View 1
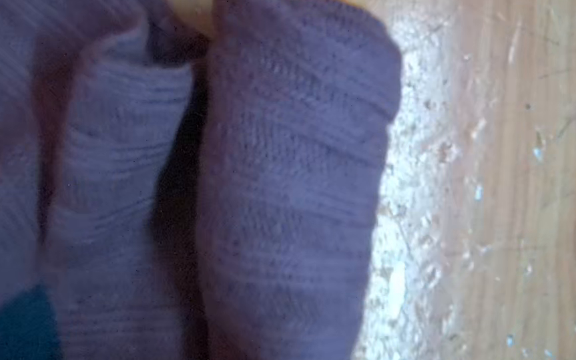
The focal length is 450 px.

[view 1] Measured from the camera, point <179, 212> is 10.5 centimetres away.
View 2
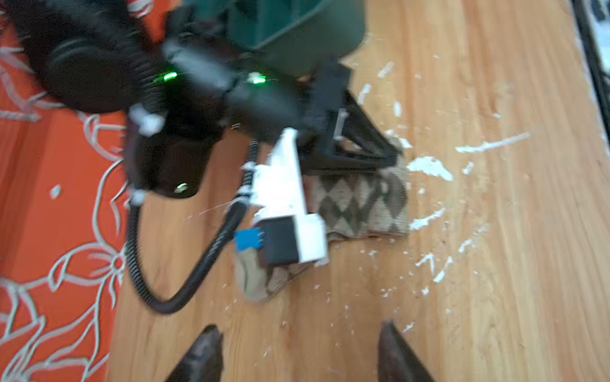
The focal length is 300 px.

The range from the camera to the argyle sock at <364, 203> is 28.4 centimetres.
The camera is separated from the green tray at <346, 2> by 29.1 centimetres.
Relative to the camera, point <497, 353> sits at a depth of 22.3 centimetres.
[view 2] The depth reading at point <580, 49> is 21.9 centimetres.
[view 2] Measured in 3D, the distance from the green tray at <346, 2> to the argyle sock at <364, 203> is 18.7 centimetres.
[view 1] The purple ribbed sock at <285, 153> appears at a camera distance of 8.0 centimetres.
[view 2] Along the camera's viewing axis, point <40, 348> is 51.6 centimetres out.
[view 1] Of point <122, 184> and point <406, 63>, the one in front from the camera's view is point <122, 184>.
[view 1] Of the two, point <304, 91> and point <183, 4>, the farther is point <183, 4>.
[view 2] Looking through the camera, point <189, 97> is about 21.2 centimetres away.
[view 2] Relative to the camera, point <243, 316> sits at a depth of 37.7 centimetres.
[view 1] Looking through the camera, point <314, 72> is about 7.8 centimetres away.
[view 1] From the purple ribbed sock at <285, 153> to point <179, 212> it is 3.7 centimetres.
